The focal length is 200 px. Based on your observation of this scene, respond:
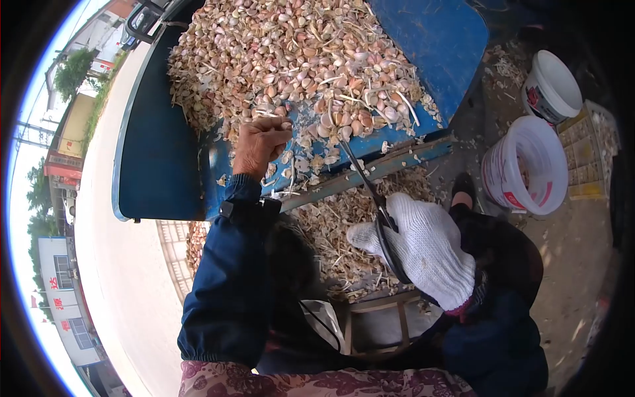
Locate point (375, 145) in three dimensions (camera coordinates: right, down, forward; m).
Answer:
(0.105, -0.105, 0.352)

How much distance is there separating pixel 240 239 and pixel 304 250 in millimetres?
510

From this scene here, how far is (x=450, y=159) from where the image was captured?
60.8 cm

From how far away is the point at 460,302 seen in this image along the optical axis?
138mm

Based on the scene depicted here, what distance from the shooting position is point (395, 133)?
0.340 m

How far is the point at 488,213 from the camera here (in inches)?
21.86

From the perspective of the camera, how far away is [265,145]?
0.962 ft

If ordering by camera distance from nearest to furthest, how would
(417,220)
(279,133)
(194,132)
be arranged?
(417,220), (279,133), (194,132)

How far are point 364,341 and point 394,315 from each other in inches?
6.74

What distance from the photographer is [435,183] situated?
63.9 centimetres

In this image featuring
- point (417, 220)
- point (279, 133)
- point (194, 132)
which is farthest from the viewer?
point (194, 132)

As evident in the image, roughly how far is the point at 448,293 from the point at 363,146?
0.285 m

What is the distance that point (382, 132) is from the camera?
0.347 meters

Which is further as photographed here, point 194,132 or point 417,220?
point 194,132

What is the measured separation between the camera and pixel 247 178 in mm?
283

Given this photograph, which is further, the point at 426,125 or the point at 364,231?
the point at 426,125

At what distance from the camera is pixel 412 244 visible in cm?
16.8

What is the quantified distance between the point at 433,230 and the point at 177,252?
3.136 ft

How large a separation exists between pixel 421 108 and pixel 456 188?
41.5 centimetres

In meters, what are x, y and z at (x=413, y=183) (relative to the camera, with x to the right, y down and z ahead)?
(0.337, -0.068, 0.662)

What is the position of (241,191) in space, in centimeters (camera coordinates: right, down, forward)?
(-11.0, -1.5, 27.8)

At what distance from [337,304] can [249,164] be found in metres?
0.620
